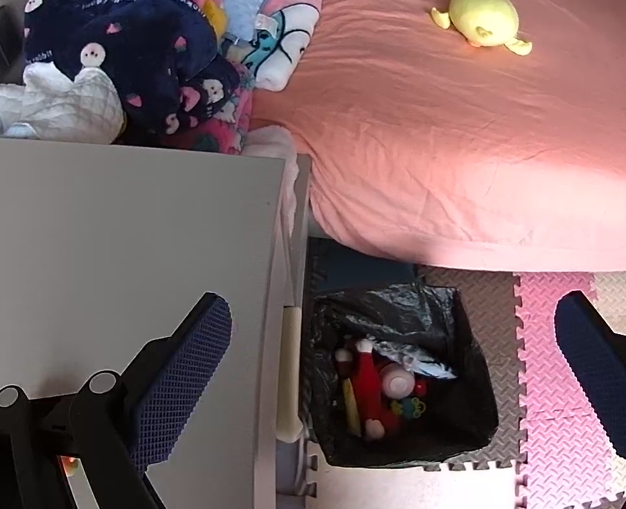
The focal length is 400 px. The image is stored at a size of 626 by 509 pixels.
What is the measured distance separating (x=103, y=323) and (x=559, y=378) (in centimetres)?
106.2

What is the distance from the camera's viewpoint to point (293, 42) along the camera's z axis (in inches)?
26.59

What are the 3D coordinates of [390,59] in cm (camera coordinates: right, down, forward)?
(14.9, -39.9, 73.9)

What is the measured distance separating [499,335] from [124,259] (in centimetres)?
94.1

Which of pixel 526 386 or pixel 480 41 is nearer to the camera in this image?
pixel 480 41

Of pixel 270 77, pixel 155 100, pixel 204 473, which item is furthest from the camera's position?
pixel 270 77

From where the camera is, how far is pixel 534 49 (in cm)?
80.4

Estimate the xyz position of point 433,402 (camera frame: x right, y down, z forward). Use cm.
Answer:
(25.7, 34.4, 83.7)

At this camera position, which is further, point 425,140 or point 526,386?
point 526,386

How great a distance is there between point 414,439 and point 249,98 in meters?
0.725

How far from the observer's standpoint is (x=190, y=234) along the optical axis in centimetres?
26.4

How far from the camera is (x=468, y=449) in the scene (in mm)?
641

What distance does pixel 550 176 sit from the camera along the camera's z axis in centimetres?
67.9

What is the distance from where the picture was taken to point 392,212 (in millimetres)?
785

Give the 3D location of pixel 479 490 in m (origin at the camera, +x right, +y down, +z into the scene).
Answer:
(0.361, 0.594, 0.788)

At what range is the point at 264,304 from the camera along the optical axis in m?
0.247

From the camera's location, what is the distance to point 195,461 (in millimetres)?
204

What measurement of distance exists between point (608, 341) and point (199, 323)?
0.100m

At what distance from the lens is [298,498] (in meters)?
0.795

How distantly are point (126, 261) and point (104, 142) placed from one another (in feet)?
0.682

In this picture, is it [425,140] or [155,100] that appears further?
[425,140]

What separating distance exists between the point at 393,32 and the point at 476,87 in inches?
9.18

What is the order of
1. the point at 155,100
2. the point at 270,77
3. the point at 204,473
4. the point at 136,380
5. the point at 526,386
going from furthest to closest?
1. the point at 526,386
2. the point at 270,77
3. the point at 155,100
4. the point at 204,473
5. the point at 136,380
